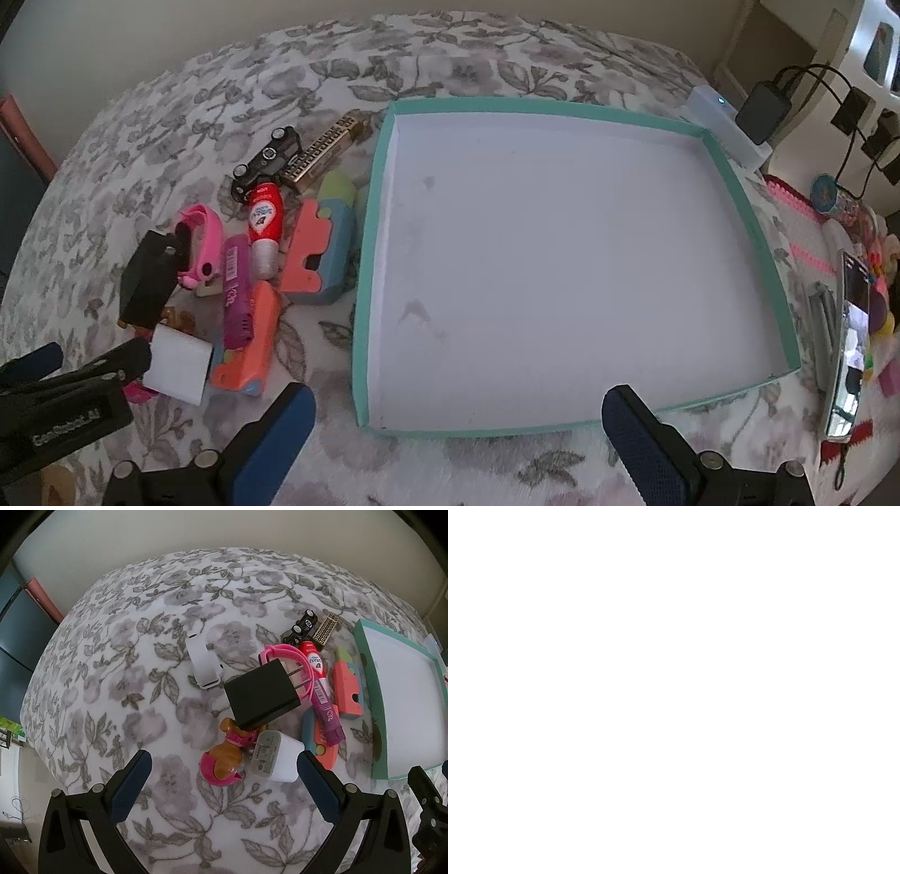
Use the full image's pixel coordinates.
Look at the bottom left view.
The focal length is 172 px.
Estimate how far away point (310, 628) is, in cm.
18.6
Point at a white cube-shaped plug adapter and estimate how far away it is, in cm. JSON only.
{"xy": [275, 756], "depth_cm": 12.6}
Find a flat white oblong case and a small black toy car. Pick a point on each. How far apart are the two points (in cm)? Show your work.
Flat white oblong case: pixel (203, 665), depth ≈ 17.0 cm
Small black toy car: pixel (301, 627), depth ≈ 18.1 cm
Offset in the image plane ≈ 12.7 cm
Depth offset = 18.1 - 17.0 = 1.1 cm
Total distance = √(offset in the image plane² + depth offset²) = √(12.7² + 1.1²) = 12.7 cm
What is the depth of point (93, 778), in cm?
17.6
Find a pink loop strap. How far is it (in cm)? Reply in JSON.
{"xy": [288, 661], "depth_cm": 16.9}
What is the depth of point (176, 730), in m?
0.19
